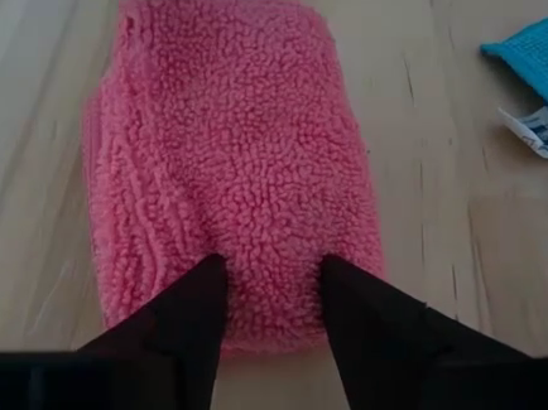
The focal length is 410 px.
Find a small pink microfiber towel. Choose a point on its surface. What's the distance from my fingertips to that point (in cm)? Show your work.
Where the fingertips would meet: pixel (280, 278), depth ≈ 11.0 cm
Small pink microfiber towel: pixel (227, 169), depth ≈ 10.9 cm
Ahead = object depth - fingertip depth = 10.9 - 11.0 = -0.1 cm
Right of the fingertips ≈ -1.4 cm
Down from the fingertips ≈ -2.9 cm
Total distance = √(ahead² + right² + down²) = √((-0.1)² + (-1.4)² + (-2.9)²) = 3.2 cm
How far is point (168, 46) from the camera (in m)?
0.118
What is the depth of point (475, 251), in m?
0.130
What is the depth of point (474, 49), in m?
0.168
